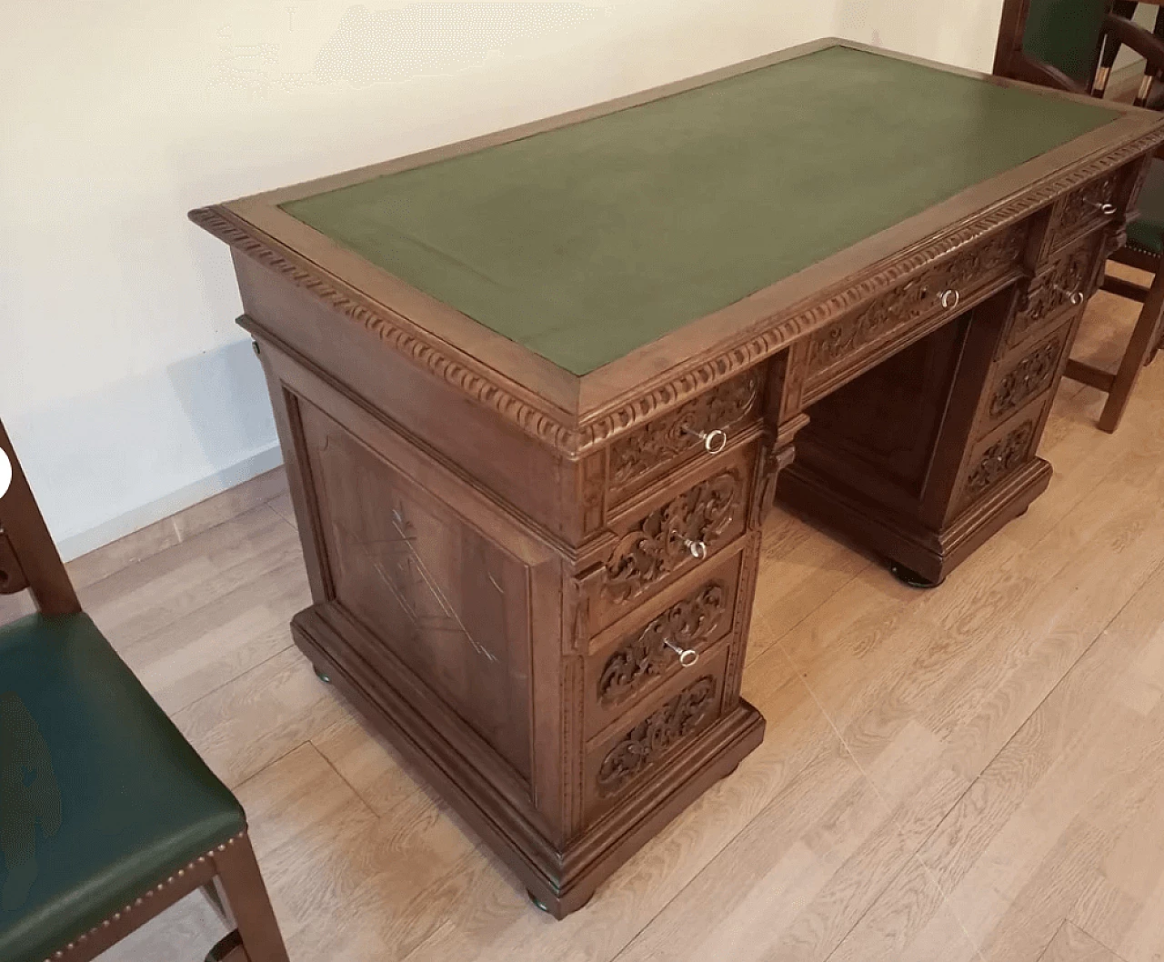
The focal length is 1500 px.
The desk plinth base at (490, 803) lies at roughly 2361 mm from the camera.
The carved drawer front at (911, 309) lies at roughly 2302 mm from the camera.
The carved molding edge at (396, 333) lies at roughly 1910 mm from the camera.
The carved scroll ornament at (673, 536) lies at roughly 2077 mm from the camera.
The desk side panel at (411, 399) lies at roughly 2018 mm from the camera.
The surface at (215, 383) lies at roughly 2900 mm from the camera.
